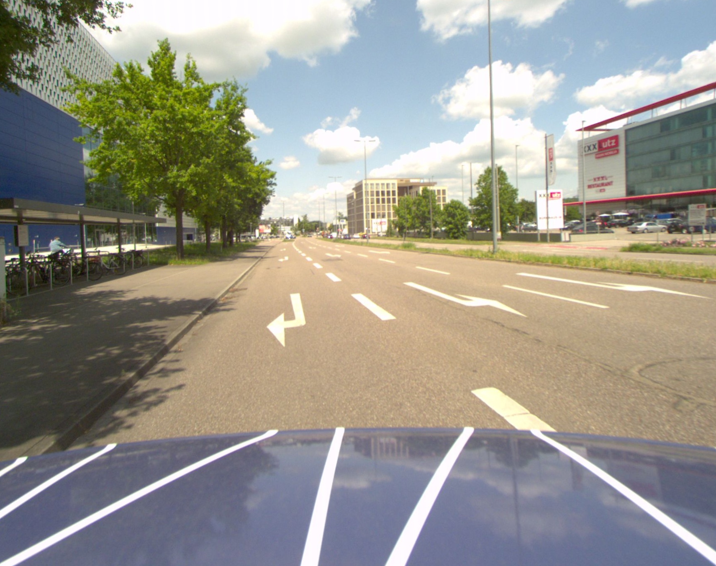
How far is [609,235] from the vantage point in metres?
40.1

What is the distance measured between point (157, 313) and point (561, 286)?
31.5 feet

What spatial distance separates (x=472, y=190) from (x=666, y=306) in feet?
169

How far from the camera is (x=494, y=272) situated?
1320 centimetres

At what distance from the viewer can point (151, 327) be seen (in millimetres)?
7121

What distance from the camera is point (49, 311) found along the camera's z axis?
29.1ft

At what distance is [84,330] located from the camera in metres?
6.94

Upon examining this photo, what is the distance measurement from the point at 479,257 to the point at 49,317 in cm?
1578

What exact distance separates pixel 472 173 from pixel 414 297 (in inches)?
2001

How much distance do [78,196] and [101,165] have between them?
2348 centimetres

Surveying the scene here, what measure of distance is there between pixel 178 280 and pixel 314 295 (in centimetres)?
744

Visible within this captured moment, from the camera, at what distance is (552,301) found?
8.05 metres

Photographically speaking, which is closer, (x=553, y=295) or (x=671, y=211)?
(x=553, y=295)

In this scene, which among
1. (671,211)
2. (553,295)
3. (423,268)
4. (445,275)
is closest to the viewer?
(553,295)

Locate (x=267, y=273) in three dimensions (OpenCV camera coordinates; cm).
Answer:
(-424, -47, 1766)

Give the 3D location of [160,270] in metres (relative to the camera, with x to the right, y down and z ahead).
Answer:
(-10.22, -0.68, 19.27)

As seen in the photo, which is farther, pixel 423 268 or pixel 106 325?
pixel 423 268

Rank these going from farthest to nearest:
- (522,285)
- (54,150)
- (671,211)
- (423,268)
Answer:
(671,211) → (54,150) → (423,268) → (522,285)

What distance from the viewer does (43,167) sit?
35.0 m

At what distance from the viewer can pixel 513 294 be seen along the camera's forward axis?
9.08m

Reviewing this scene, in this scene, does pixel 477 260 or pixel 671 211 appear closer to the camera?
pixel 477 260

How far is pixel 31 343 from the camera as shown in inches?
239

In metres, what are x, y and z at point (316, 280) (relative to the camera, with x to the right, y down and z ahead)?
(-1.53, -0.13, 14.12)
